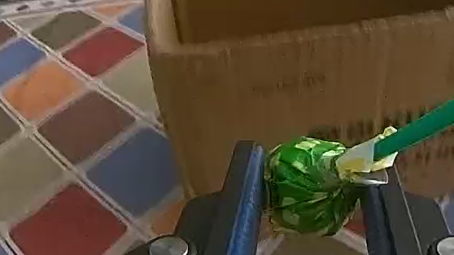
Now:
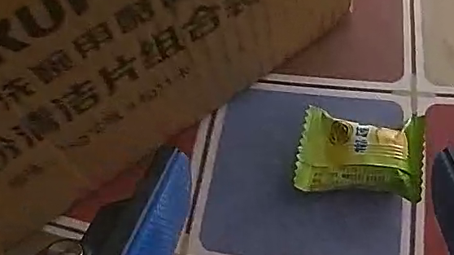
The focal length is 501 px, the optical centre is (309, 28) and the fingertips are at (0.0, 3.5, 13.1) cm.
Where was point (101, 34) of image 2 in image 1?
[430, 136]
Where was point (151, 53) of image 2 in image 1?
[441, 153]
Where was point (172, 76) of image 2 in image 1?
[442, 169]
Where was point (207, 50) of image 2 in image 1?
out of view
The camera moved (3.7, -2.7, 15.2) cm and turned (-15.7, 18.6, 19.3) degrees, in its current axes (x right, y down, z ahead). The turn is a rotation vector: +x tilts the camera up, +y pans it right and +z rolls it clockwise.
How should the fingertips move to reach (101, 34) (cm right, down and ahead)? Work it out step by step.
Same point in image 1: (430, 136)
Lens distortion: too large to triangulate
Depth: about 12.5 cm
Right of the camera: about -5.5 cm
Down from the camera: about 0.1 cm
Offset = (right, down, depth) - fingertips = (-5.5, 0.1, 12.5) - (0.0, 3.5, 13.1) = (-5.5, -3.4, -0.6) cm
Would closing now pinch that exact spot? no
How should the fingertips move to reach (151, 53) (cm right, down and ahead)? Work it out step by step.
Same point in image 1: (441, 153)
Lens distortion: too large to triangulate
Depth: about 14.4 cm
Right of the camera: about -4.7 cm
Down from the camera: about 0.7 cm
Offset = (right, down, depth) - fingertips = (-4.7, 0.7, 14.4) - (0.0, 3.5, 13.1) = (-4.7, -2.8, 1.3) cm
Would closing now pinch that exact spot? no
